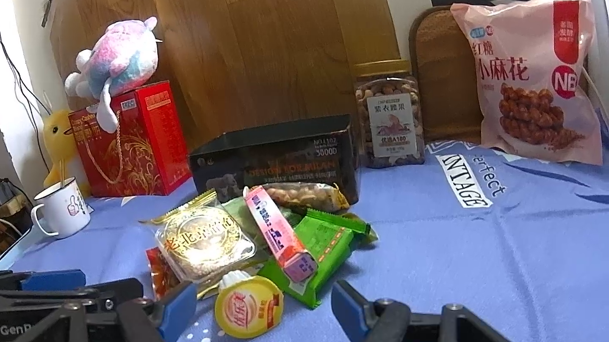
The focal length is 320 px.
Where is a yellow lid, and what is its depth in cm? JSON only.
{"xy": [248, 307], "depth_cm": 20.3}
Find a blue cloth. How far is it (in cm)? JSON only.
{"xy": [523, 261], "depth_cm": 17.8}
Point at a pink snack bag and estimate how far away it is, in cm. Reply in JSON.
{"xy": [516, 75], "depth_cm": 27.8}
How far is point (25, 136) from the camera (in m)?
0.664
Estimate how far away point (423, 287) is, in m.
0.202
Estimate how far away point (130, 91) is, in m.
0.460
